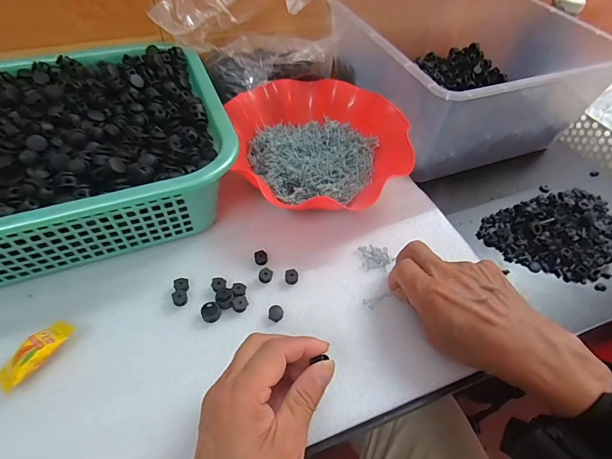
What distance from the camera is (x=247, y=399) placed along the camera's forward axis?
8.54 inches

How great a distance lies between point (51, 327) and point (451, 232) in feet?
1.311

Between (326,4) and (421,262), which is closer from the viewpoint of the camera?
(421,262)

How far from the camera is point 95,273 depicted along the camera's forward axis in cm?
36.4

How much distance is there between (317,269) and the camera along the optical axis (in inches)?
14.93

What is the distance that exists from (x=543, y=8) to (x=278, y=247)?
19.99 inches

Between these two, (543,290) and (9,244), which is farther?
(543,290)

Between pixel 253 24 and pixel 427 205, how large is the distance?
0.350 m

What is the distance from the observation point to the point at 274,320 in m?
0.339

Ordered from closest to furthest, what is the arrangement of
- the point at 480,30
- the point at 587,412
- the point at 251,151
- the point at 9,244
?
the point at 587,412 < the point at 9,244 < the point at 251,151 < the point at 480,30

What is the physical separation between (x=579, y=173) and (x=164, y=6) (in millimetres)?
585

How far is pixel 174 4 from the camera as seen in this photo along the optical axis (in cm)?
44.9

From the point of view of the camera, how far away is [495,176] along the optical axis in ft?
1.643

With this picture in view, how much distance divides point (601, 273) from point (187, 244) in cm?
44.3

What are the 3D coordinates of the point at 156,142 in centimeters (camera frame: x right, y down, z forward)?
(-15.0, -8.7, 37.1)

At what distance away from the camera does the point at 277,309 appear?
34.1 centimetres

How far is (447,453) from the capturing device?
0.441 m

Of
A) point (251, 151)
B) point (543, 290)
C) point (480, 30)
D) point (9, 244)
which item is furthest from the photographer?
point (480, 30)

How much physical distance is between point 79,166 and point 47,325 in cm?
14.5

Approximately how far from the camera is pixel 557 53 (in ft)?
1.751

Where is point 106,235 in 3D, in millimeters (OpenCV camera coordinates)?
(-184, 6, 341)

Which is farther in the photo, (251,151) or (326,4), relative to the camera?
(326,4)

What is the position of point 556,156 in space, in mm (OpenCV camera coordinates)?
(364, -105, 535)
